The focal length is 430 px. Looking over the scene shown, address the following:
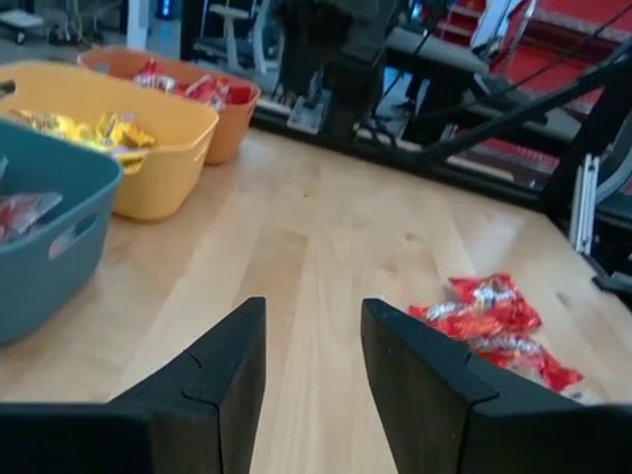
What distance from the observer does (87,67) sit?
486 mm

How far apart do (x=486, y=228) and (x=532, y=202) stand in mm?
179

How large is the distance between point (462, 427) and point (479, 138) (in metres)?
0.69

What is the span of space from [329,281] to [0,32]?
4605 mm

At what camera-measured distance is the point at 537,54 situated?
2.37 meters

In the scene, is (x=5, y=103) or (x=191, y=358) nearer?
(x=191, y=358)

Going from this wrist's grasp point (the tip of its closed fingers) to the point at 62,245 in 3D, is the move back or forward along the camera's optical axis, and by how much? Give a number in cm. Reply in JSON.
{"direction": "forward", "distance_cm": 12.2}

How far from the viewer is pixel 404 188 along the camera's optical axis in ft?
2.10

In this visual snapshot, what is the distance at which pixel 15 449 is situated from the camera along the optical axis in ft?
0.11

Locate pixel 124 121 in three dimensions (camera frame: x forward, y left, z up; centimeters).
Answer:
(43.1, 20.0, 12.0)

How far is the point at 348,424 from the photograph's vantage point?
0.26 meters

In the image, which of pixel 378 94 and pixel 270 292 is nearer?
pixel 270 292

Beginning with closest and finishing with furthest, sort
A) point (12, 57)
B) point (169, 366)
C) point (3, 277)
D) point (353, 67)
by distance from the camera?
point (169, 366), point (3, 277), point (353, 67), point (12, 57)

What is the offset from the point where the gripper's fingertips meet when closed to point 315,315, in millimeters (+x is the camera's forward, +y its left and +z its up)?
(229, 2, -42)

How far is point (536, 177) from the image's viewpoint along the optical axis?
2.505ft

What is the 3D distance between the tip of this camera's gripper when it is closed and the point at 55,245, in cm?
18.6

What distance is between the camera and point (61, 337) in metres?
0.25

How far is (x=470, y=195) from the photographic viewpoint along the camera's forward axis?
0.70m

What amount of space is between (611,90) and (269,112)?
507 mm

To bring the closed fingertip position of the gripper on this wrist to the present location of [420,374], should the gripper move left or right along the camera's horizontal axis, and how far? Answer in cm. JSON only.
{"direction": "right", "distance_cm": 1.7}

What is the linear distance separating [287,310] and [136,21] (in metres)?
4.05

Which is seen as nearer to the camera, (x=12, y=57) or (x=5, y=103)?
(x=5, y=103)

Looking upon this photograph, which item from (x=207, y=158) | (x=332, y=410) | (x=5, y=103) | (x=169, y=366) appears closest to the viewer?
(x=169, y=366)

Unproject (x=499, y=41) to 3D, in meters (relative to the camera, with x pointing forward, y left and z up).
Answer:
(2.438, -1.010, 1.081)

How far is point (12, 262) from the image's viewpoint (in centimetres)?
19.5

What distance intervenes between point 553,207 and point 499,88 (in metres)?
0.56

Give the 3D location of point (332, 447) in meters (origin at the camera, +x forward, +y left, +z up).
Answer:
(0.246, -0.009, -0.122)
